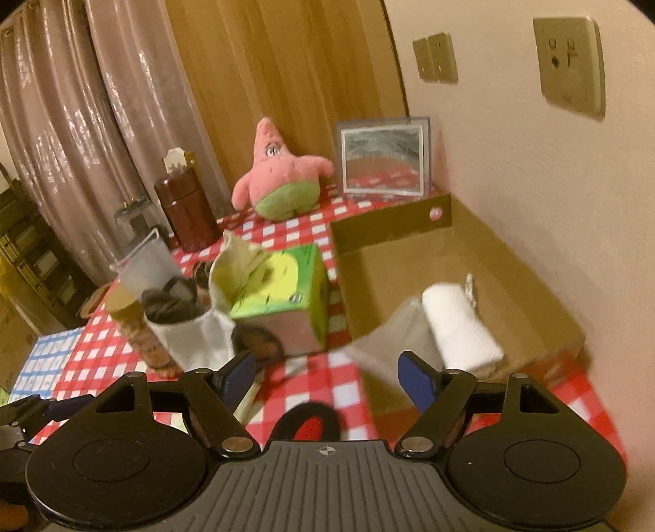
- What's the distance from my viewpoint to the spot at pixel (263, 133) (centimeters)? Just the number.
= 66.2
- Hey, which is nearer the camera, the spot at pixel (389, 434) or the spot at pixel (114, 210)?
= spot at pixel (389, 434)
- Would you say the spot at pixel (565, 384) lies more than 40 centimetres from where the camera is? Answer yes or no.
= no
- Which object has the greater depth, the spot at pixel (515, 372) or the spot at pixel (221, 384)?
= spot at pixel (515, 372)
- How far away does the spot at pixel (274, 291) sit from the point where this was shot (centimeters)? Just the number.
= 34.7
